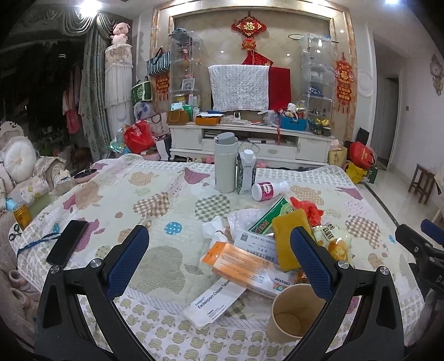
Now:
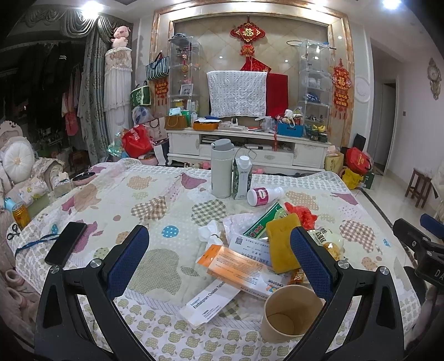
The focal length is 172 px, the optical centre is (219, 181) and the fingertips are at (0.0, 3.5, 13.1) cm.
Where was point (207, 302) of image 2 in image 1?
[212, 301]
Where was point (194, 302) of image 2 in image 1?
[198, 302]
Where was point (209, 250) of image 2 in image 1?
[213, 247]
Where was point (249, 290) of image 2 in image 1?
[255, 289]
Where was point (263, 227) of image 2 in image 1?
[269, 222]
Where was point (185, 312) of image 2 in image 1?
[189, 312]
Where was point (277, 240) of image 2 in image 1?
[283, 236]
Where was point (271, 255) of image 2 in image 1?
[278, 252]
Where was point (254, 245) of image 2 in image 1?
[260, 242]
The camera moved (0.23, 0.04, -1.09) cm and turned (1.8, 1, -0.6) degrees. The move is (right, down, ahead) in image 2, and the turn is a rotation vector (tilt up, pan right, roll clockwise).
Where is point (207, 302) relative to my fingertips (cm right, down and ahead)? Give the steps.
In image 1: (212, 301)
Lens distortion: too large to triangulate
Depth by eye: about 20.7 cm
Right of the camera: about -1.7 cm
Down from the camera: about 17.7 cm
From the fingertips = (right, down, depth) - fingertips = (-1.7, 17.7, 20.7) - (0.0, 3.5, 13.1) = (-1.7, 14.2, 7.6) cm
Between the fingers? no
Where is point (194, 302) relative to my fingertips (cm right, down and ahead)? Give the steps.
In image 1: (198, 302)
Lens distortion: too large to triangulate
Depth by eye: about 20.3 cm
Right of the camera: about -3.7 cm
Down from the camera: about 17.6 cm
From the fingertips = (right, down, depth) - fingertips = (-3.7, 17.6, 20.3) - (0.0, 3.5, 13.1) = (-3.7, 14.1, 7.2) cm
Between the fingers? no
